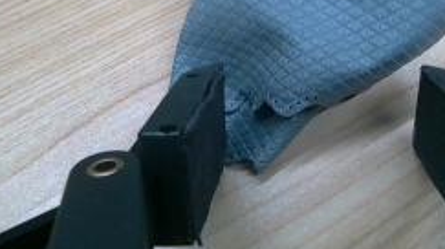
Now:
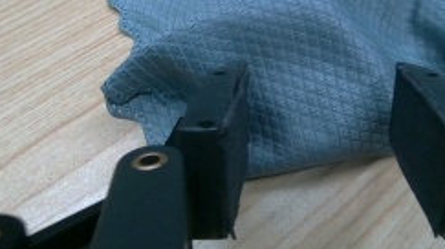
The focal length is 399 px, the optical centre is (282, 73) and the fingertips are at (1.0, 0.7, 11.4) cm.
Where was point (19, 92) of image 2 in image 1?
[100, 49]
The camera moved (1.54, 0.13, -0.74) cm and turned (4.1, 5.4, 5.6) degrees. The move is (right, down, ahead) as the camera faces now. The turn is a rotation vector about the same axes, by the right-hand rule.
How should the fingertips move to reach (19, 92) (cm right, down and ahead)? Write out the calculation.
Same point in image 1: (100, 49)
Lens distortion: small
Without the rotation = (100, 49) rotated by (-4.1, -5.4, -5.6) degrees = (52, 98)
Parallax in x = 52 - 19 = 33 px
Pixels from centre = 52 - 282 = -230 px
Depth = (focal length × move right - pixels from centre × move ahead) / parallax = (399 × 1.54 - (-230) × (-0.74)) / 33 = (614.46 - 170.2) / 33 = 444.26 / 33 = 13.5 cm
Right of the camera = (x - centre x) × depth / focal length = (19 - 282) × 13.5 / 399 = -8.9 cm
Down from the camera = (y - centre y) × depth / focal length = (92 - 73) × 13.5 / 399 = 0.6 cm
Offset = (right, down, depth) - fingertips = (-8.9, 0.6, 13.5) - (1.0, 0.7, 11.4) = (-9.9, -0.1, 2.1) cm
Would closing now pinch that exact spot? no
